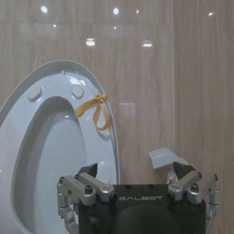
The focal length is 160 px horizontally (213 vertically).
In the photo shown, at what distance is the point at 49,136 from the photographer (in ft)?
1.75

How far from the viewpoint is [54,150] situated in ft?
1.73

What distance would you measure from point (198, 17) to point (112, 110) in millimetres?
461

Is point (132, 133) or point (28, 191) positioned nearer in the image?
point (28, 191)

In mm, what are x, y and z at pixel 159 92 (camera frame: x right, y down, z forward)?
(212, -90, 766)

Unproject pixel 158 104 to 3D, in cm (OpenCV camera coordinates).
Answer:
(20.7, -4.5, 76.3)

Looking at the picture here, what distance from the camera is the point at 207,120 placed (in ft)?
1.57

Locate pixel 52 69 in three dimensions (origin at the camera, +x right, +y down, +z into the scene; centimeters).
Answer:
(-22.3, -12.4, 56.9)

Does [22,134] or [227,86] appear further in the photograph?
[22,134]

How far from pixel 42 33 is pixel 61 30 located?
9.3 centimetres

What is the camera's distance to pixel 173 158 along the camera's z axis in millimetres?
622

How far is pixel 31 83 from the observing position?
55.0 cm

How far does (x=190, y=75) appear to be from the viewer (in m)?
0.59

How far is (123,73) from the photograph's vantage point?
78.5 centimetres

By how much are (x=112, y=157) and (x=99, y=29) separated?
1.809 ft

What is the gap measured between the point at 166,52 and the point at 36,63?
2.090 ft

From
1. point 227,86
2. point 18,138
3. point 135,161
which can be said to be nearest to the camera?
point 227,86

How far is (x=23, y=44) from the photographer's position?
79.6 cm

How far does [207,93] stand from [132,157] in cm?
40.9

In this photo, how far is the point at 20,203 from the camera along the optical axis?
469mm

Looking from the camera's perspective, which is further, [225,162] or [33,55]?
[33,55]

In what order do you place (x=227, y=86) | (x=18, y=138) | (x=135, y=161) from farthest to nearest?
(x=135, y=161), (x=18, y=138), (x=227, y=86)

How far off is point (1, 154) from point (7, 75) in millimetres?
443
